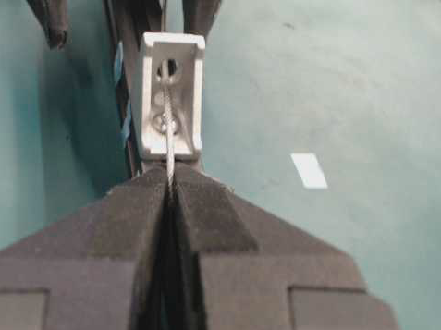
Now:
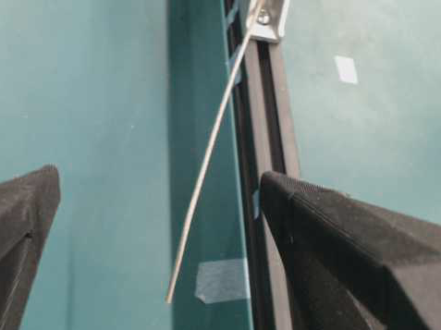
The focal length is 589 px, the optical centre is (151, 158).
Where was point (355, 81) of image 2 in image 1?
[324, 185]
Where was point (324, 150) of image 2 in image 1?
hidden
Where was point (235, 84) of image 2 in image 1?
hidden
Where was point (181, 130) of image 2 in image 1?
hidden
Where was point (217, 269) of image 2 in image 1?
out of view
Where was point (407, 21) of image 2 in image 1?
[376, 91]
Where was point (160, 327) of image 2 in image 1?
out of view
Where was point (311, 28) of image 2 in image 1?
[251, 121]
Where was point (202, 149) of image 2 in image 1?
out of view
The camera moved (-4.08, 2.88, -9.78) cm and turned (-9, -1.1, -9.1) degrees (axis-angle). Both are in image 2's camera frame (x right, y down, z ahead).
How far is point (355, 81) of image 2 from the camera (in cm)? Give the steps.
Same point in image 1: (324, 185)
Lens distortion: small
With the camera's turn undone = (324, 185) rotated by (9, 1.1, 9.1) degrees = (337, 121)
Disparity in y = 121 - 81 = 40 px
Pixels from centre = 121 - 158 = -37 px
Depth = (focal length * move down - pixels from centre * move ahead) / disparity = (589 * 2.88 - (-37) * (-9.78)) / 40 = (1696.32 - 361.86) / 40 = 1334.46 / 40 = 33.4 cm
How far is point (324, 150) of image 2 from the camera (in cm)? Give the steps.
Same point in image 1: hidden, so can't triangulate
Estimated depth: about 30.4 cm
